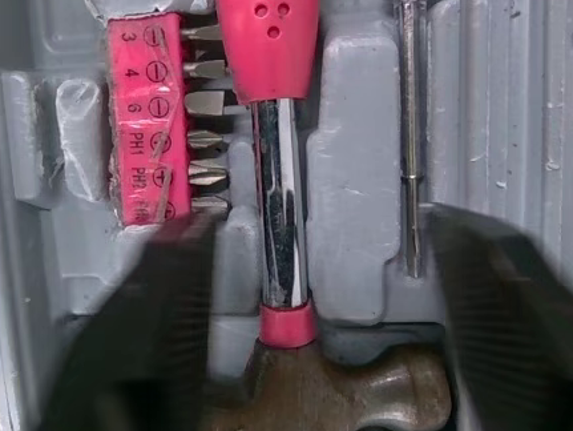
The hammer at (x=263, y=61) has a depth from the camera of 4.2 inches.
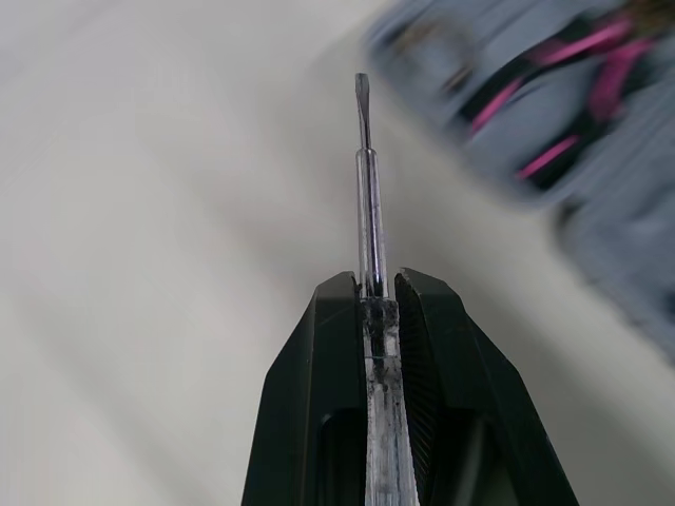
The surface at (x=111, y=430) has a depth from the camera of 6.3 inches.
